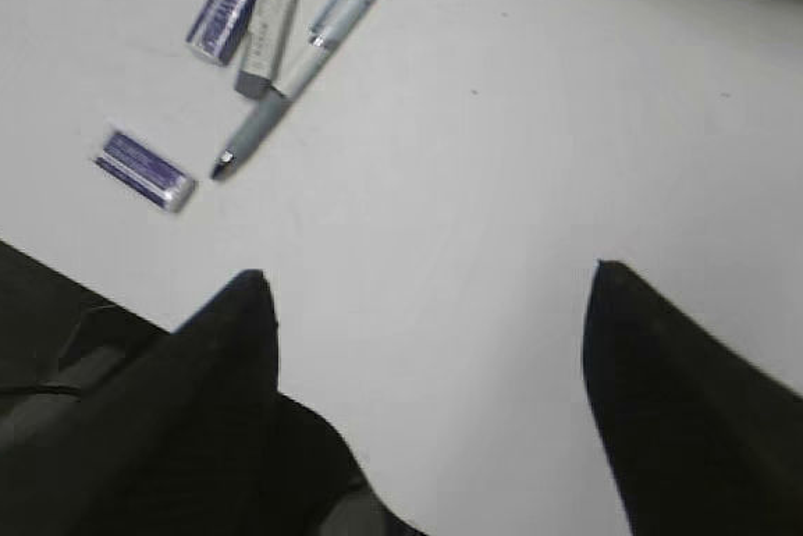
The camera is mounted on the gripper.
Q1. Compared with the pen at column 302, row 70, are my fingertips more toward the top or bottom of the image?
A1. Bottom

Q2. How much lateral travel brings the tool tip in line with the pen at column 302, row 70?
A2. Left 6.0 centimetres

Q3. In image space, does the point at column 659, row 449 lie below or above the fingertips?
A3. Below

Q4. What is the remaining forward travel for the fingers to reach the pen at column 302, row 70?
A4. 23.1 centimetres

